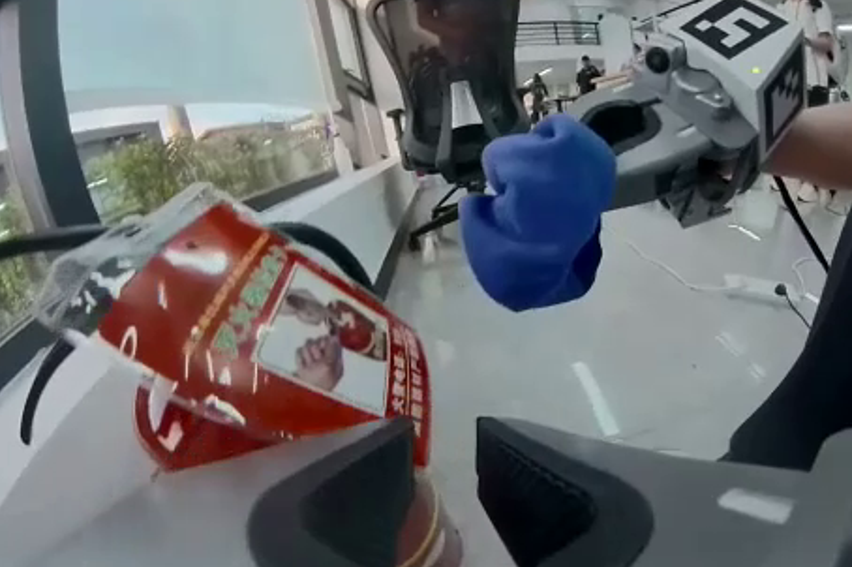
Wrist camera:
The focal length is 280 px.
is the blue cloth at (532, 243) over 3 centimetres wide
Answer: Yep
